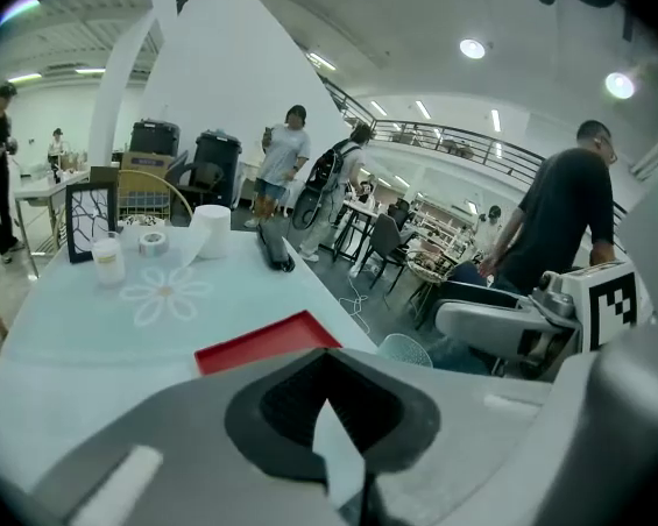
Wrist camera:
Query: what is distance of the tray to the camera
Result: Roughly 0.236 m.
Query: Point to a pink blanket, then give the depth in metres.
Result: Pink blanket not found.
